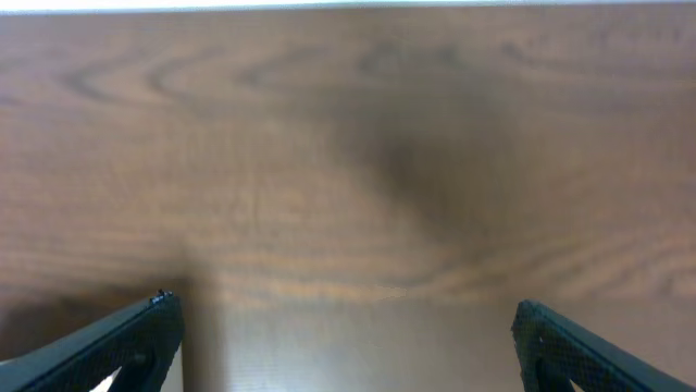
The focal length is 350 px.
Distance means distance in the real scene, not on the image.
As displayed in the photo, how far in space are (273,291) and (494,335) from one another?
20.6 centimetres

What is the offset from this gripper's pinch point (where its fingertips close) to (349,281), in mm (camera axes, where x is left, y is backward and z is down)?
(-5, -238, 47)

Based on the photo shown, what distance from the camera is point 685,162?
36.5cm

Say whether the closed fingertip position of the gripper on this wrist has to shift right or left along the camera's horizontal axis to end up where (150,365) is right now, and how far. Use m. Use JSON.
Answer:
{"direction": "left", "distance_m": 0.046}

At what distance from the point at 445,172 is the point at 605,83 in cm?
21.8

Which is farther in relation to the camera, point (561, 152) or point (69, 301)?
point (561, 152)

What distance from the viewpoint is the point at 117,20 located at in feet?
1.389

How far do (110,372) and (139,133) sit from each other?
1.214 feet

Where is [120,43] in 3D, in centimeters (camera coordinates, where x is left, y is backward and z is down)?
(26.6, -41.4, -17.9)

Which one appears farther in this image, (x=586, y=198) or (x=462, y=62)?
(x=462, y=62)

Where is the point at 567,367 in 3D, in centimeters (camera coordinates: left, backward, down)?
(-4.7, -7.4, 3.7)

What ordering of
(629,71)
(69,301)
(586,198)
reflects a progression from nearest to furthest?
(69,301) < (586,198) < (629,71)

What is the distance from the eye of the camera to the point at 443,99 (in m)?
0.389

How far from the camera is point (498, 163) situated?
0.367 m

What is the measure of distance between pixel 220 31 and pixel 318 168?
21.3 centimetres

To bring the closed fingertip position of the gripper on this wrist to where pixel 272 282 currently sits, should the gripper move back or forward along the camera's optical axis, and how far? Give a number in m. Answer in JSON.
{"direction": "forward", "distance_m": 0.238}

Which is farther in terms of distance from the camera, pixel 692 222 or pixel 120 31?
pixel 120 31

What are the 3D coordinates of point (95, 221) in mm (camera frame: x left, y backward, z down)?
(251, -351, 27)

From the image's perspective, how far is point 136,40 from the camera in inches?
16.30

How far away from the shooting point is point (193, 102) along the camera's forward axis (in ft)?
1.277

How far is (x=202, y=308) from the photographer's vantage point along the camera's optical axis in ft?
1.071

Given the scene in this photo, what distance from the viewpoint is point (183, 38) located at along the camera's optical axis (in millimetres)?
415

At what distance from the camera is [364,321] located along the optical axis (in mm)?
322

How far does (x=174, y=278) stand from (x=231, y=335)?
0.078 meters

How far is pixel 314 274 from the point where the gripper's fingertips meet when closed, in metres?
0.245

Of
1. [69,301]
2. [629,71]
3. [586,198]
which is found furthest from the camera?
[629,71]

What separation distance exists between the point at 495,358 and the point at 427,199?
0.156 meters
